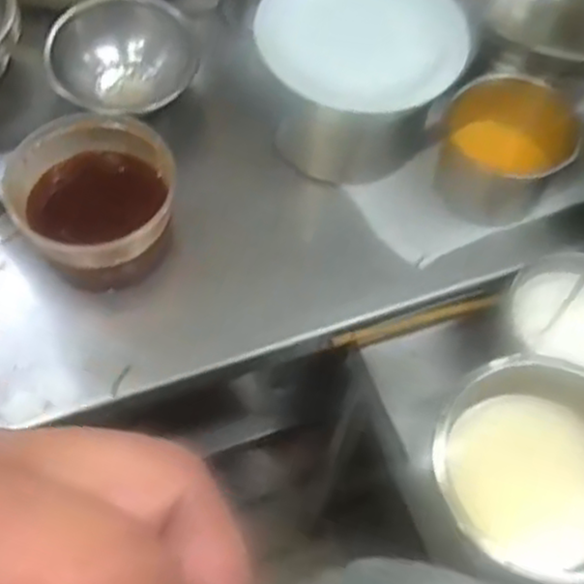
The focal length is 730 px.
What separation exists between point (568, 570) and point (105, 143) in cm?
54.7

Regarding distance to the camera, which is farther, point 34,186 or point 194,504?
point 34,186

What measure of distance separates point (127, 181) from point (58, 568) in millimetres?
624

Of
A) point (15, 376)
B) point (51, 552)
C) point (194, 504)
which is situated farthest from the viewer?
point (15, 376)

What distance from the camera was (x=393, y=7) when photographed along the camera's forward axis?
2.185 ft

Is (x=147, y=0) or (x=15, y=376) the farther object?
(x=147, y=0)

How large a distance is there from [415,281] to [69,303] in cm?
32.4

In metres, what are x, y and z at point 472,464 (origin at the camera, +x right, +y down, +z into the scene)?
(0.153, 0.148, 0.625)

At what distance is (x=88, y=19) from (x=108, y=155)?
0.154m

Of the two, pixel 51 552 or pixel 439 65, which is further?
pixel 439 65

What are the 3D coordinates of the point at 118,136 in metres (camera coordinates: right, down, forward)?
(-0.164, -0.145, 0.685)

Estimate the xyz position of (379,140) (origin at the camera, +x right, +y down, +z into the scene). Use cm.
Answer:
(8.3, -14.5, 72.1)

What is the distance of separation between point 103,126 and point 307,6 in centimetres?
21.3

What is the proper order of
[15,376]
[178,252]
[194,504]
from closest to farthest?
[194,504] < [15,376] < [178,252]

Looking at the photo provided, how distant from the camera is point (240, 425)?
0.983 m

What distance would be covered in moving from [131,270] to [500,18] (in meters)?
0.462

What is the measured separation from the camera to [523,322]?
654 millimetres

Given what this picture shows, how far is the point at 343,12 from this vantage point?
0.668 metres

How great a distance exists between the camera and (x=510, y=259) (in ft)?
2.376

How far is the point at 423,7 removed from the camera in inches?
26.14

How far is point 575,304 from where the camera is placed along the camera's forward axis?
65.1 centimetres

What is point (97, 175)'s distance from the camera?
2.237 feet

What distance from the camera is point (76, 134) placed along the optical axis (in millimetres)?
668
